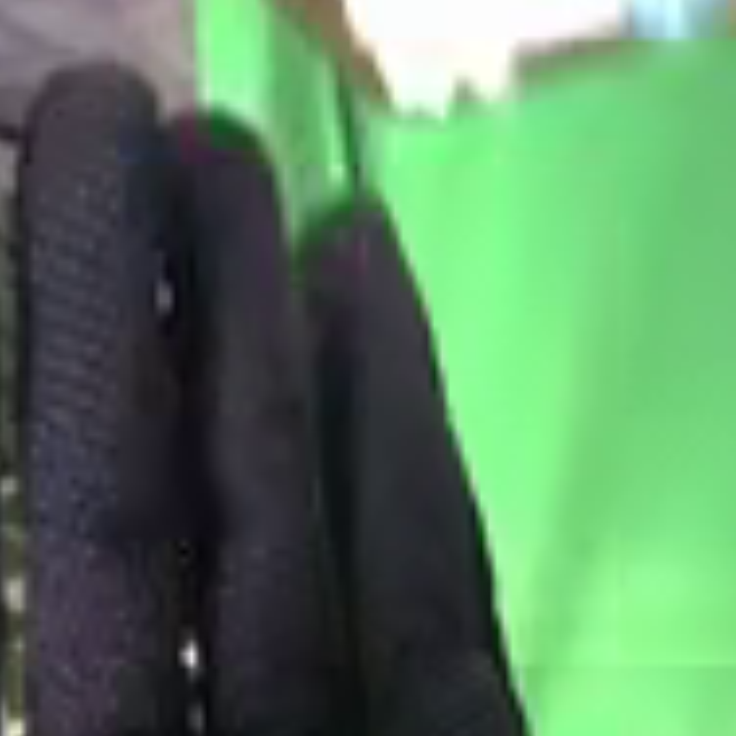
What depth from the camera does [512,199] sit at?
1282mm

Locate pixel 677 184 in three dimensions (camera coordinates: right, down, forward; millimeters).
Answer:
(396, -130, 1236)

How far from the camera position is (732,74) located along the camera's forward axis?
48.34 inches

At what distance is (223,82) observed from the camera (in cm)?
134.8

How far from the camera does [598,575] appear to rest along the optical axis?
48.58 inches

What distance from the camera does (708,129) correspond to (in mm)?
1231

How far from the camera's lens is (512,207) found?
1.28 m

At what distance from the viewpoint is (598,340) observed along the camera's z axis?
1.25 metres

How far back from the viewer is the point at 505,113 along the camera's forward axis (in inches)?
50.87

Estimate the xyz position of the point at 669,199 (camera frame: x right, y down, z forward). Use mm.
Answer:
(387, -119, 1237)

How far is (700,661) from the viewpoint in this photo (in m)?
1.22

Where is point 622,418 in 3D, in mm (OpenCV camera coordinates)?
(333, 42, 1235)
